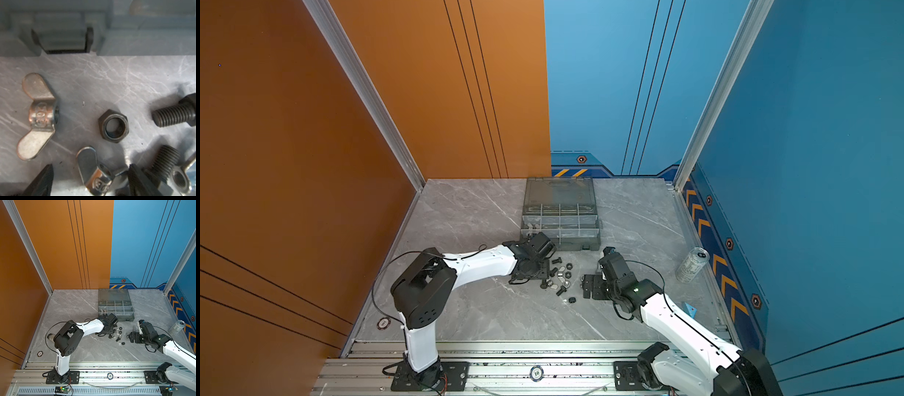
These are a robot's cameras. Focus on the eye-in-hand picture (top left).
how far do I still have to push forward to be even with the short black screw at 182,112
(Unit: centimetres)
1.3 cm along the approach axis.
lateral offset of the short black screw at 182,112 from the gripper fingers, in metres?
Maybe 0.068 m to the right.
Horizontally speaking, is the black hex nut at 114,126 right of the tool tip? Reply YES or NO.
YES.
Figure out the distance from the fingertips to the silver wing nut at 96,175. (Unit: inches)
0.3 in.
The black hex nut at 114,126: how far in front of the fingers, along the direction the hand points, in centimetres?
Around 1.8 cm forward.
